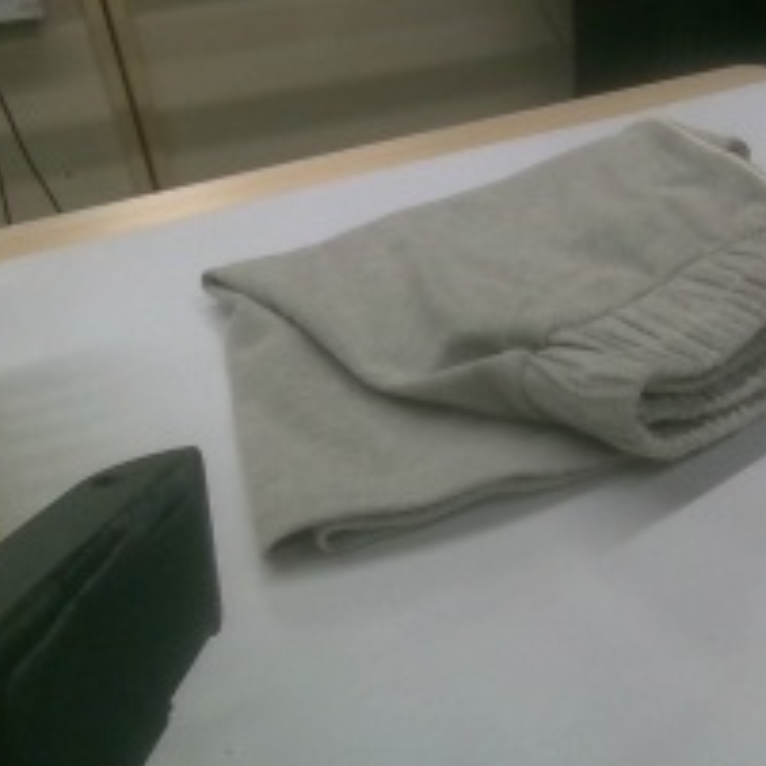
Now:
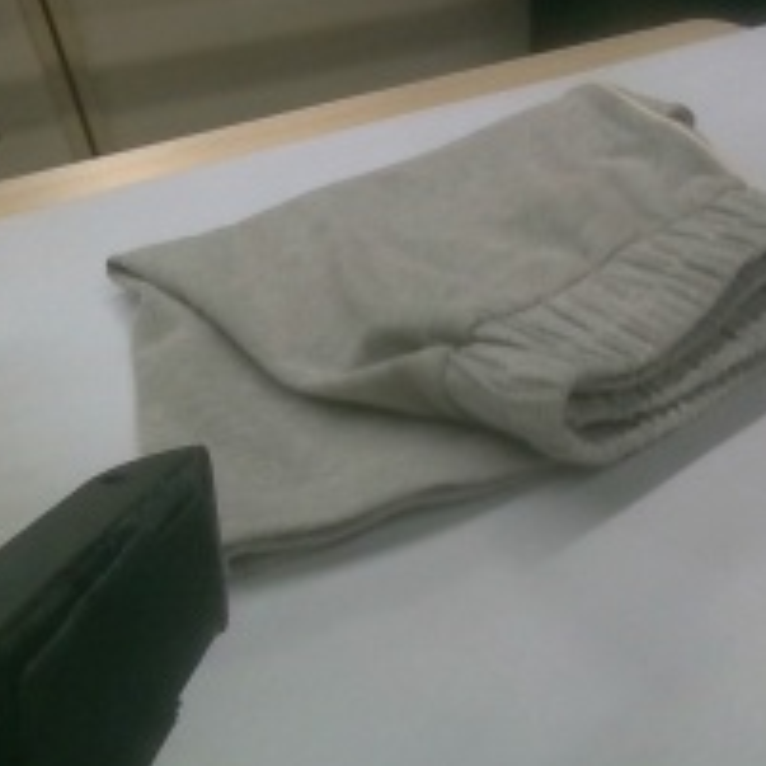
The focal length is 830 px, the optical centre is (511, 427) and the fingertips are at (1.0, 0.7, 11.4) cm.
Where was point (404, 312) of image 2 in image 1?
[484, 320]
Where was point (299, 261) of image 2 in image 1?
[379, 276]
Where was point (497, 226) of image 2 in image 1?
[564, 247]
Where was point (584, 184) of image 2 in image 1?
[646, 210]
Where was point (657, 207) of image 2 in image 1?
[716, 230]
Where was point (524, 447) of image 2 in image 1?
[597, 443]
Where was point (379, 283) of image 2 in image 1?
[457, 296]
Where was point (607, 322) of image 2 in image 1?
[674, 330]
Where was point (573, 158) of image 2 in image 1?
[634, 187]
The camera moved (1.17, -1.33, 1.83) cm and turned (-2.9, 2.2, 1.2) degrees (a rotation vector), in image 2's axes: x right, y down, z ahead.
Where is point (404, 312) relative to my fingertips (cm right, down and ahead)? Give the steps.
Same point in image 1: (484, 320)
Lens distortion: small
Without the rotation = (484, 320) rotated by (2.9, -2.2, -1.2) degrees = (449, 278)
Parallax in x = 449 - 404 = 45 px
Pixels from centre = 449 - 511 = -62 px
Depth = (focal length * move right - pixels from centre * move ahead) / parallax = (830 * 1.17 - (-62) * 1.83) / 45 = (971.1 - (-113.46)) / 45 = 1084.56 / 45 = 24.1 cm
Right of the camera = (x - centre x) * depth / focal length = (404 - 511) * 24.1 / 830 = -3.1 cm
Down from the camera = (y - centre y) * depth / focal length = (312 - 427) * 24.1 / 830 = -3.3 cm
From the fingertips = (right, down, depth) - fingertips = (-3.1, -3.3, 24.1) - (1.0, 0.7, 11.4) = (-4.1, -4.0, 12.7) cm
Would the fingertips close on that exact spot? no
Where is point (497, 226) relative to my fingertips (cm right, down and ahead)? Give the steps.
Same point in image 1: (564, 247)
Lens distortion: small
Without the rotation = (564, 247) rotated by (2.9, -2.2, -1.2) degrees = (528, 202)
Parallax in x = 528 - 497 = 31 px
Pixels from centre = 528 - 511 = 17 px
Depth = (focal length * move right - pixels from centre * move ahead) / parallax = (830 * 1.17 - 17 * 1.83) / 31 = (971.1 - 31.11) / 31 = 939.99 / 31 = 30.3 cm
Right of the camera = (x - centre x) * depth / focal length = (497 - 511) * 30.3 / 830 = -0.5 cm
Down from the camera = (y - centre y) * depth / focal length = (226 - 427) * 30.3 / 830 = -7.3 cm
From the fingertips = (right, down, depth) - fingertips = (-0.5, -7.3, 30.3) - (1.0, 0.7, 11.4) = (-1.5, -8.0, 18.9) cm
Would the fingertips close on that exact spot? no
